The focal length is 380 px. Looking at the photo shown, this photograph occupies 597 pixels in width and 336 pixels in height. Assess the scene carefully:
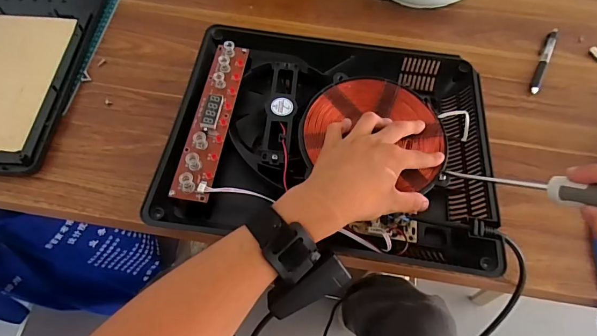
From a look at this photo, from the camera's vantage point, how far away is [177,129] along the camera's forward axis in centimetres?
40.0

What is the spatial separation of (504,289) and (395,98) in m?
0.23

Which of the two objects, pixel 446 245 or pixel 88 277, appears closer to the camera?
pixel 446 245

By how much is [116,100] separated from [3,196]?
16.6 centimetres

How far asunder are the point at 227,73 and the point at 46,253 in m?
0.71

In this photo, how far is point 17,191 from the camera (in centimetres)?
41.0

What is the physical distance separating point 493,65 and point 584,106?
0.13 m

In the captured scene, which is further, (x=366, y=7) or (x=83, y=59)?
(x=366, y=7)

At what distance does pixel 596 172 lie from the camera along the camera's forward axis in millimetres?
272

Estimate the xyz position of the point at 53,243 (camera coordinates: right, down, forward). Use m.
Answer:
(-0.557, 0.173, 0.844)

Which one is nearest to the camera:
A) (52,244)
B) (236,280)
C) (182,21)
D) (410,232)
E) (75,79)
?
(236,280)

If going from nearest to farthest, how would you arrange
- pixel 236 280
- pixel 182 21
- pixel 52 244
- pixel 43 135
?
1. pixel 236 280
2. pixel 43 135
3. pixel 182 21
4. pixel 52 244

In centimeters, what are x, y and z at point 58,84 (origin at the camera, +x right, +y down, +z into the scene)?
(-30.9, -10.8, 47.3)

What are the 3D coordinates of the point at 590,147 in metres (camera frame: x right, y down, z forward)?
(0.362, -0.026, 0.476)

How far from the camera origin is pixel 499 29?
23.23 inches

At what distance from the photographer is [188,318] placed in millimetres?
246

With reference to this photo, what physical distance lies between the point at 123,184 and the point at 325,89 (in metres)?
0.26

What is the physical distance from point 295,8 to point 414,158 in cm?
34.9

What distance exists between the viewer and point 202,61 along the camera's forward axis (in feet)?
1.48

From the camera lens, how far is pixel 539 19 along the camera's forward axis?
604mm

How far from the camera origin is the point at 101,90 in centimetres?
48.2

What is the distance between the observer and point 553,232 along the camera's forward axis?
16.50 inches
